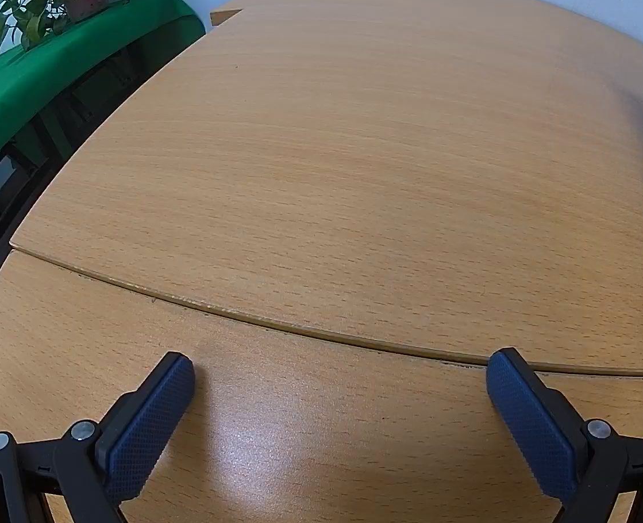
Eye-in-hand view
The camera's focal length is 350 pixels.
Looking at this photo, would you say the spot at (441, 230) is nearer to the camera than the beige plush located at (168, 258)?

not in frame

Locate a wooden desk and estimate the distance from the camera (meters).

(338, 151), 0.179 m

